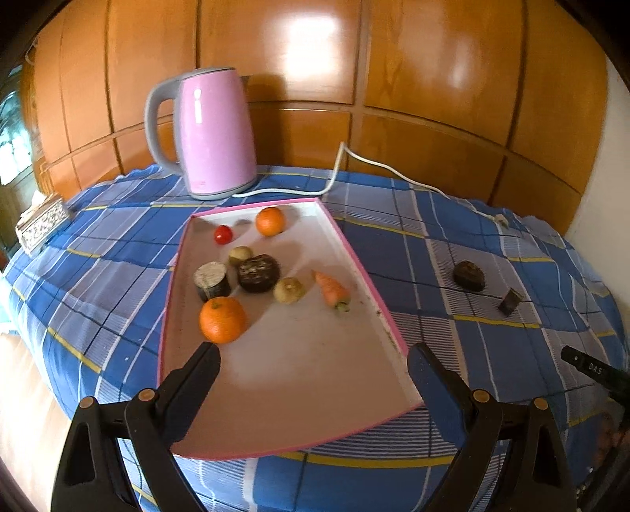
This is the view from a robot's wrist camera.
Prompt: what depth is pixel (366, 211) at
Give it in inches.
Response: 15.3 inches.

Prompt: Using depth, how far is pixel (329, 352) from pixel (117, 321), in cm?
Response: Around 23.4 centimeters.

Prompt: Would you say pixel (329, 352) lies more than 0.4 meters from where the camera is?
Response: No

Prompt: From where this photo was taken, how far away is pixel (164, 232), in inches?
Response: Roughly 13.0 inches from the viewpoint.

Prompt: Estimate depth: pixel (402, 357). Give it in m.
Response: The camera is 0.172 meters from pixel (402, 357).

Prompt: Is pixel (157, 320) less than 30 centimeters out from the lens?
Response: Yes

